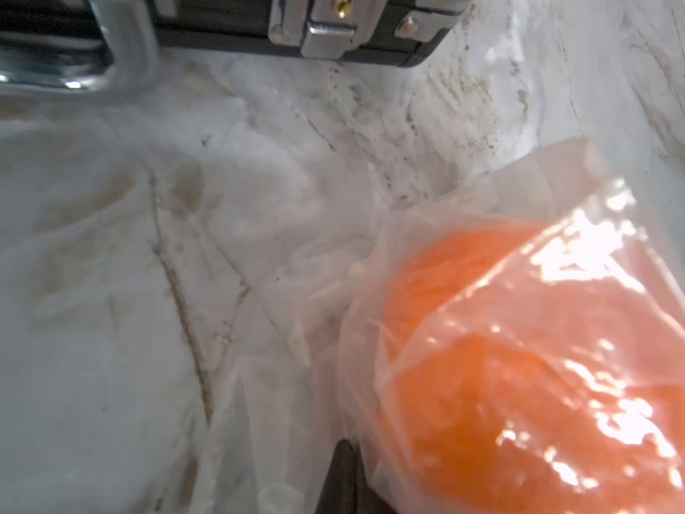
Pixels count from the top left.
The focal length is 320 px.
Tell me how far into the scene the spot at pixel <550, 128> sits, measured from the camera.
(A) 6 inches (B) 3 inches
(A) 6 inches

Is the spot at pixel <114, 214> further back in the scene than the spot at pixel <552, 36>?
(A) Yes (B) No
(B) No

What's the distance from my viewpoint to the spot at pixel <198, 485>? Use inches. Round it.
3 inches

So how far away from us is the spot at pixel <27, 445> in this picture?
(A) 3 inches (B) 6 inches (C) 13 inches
(A) 3 inches

